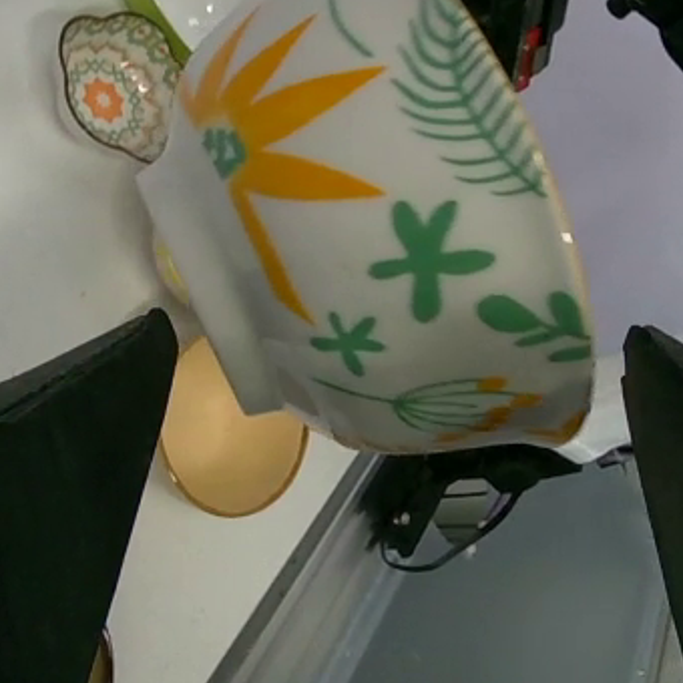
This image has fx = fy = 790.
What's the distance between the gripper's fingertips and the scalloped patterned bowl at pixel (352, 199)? 3.8 cm
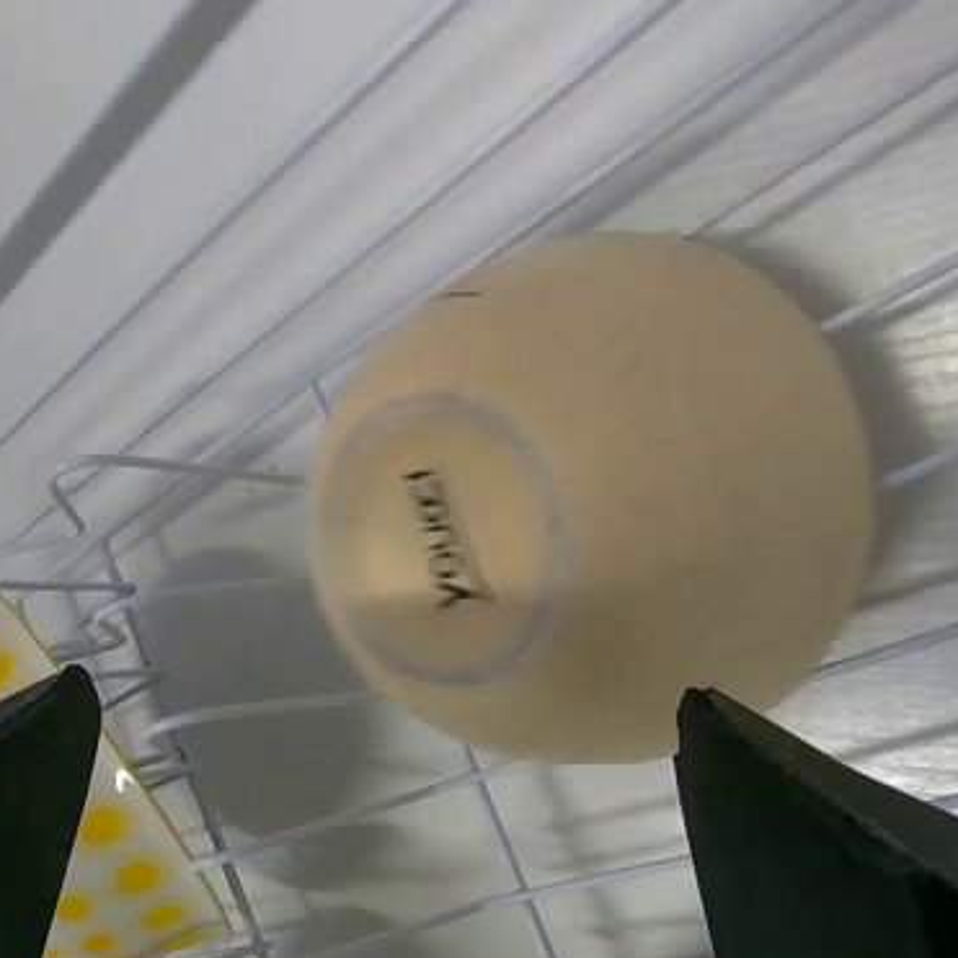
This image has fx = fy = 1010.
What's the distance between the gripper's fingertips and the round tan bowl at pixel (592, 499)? 4.6 cm
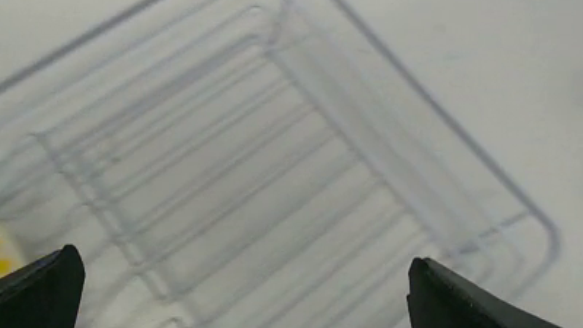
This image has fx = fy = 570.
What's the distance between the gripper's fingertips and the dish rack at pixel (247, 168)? 33.1 cm
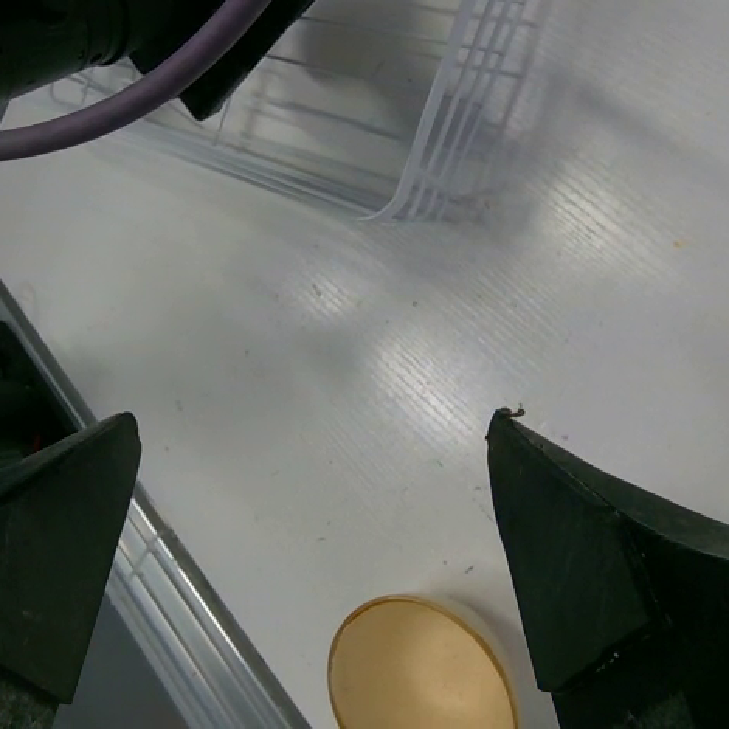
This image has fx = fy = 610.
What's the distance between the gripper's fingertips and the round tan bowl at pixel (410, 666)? 29.6 cm
